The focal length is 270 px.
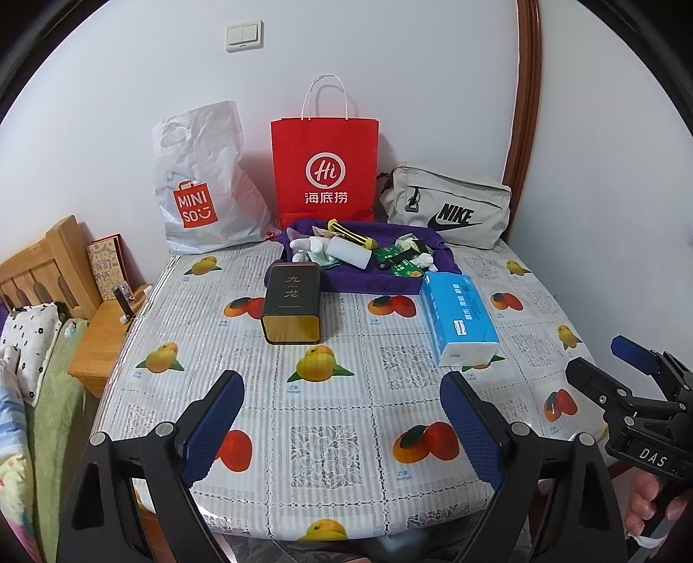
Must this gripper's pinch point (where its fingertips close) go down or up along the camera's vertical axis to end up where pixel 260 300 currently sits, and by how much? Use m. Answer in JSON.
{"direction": "up", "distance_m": 0.036}

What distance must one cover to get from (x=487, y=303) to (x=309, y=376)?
35.8 centimetres

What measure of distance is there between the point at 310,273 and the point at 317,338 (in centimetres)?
10.0

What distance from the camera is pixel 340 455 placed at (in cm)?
26.3

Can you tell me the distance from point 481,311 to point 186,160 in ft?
1.884

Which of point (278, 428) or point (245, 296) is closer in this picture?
point (278, 428)

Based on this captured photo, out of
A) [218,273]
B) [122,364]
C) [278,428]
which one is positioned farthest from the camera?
[218,273]

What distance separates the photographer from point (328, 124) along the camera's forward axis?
18.03 inches

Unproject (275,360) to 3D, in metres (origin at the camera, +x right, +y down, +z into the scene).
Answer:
(-0.094, 0.083, 0.361)

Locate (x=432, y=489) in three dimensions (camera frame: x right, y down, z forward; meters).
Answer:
(0.100, 0.209, 0.228)

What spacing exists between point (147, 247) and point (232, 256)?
1.340ft

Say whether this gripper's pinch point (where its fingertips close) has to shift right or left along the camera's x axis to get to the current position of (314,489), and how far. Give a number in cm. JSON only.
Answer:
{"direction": "left", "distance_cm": 3.0}

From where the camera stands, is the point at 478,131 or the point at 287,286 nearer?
the point at 287,286

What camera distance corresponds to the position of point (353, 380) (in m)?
0.342

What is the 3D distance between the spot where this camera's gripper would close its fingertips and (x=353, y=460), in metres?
0.193

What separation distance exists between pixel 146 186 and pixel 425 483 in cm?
90.1

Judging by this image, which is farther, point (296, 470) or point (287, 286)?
point (287, 286)

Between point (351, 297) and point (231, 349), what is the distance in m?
0.219

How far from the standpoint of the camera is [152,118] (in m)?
0.438

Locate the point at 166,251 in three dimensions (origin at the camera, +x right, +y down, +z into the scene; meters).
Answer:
(-0.556, -0.156, 0.699)

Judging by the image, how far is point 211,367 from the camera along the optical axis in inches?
13.44

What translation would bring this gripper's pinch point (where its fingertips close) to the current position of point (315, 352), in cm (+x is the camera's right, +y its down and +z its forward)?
(-3.8, 3.9, 24.3)

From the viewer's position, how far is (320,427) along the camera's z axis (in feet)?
0.948

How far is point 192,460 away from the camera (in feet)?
0.199

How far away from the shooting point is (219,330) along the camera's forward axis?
39.3 cm

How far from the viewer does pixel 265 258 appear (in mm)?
544

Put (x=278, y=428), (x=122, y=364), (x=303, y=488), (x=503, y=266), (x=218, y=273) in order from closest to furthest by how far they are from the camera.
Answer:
1. (x=303, y=488)
2. (x=278, y=428)
3. (x=122, y=364)
4. (x=218, y=273)
5. (x=503, y=266)
